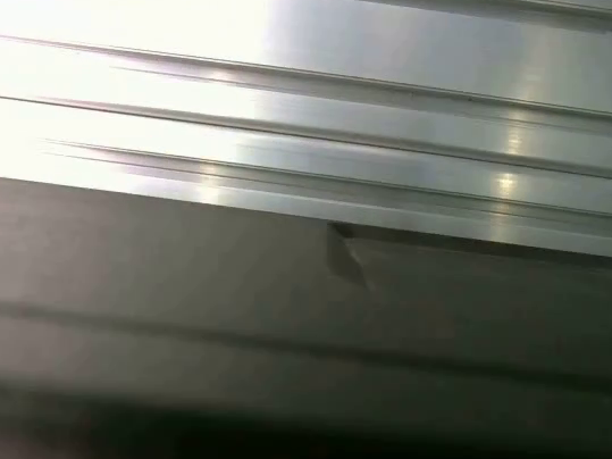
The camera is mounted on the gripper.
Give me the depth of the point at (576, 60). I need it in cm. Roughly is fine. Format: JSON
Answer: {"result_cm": 18}
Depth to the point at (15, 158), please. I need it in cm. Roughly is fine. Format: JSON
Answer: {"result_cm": 21}
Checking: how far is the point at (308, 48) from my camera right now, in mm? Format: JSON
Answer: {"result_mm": 184}
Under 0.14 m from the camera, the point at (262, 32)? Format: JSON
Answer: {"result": false}
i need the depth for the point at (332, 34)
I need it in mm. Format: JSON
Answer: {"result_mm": 182}
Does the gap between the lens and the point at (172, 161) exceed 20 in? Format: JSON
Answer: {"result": false}
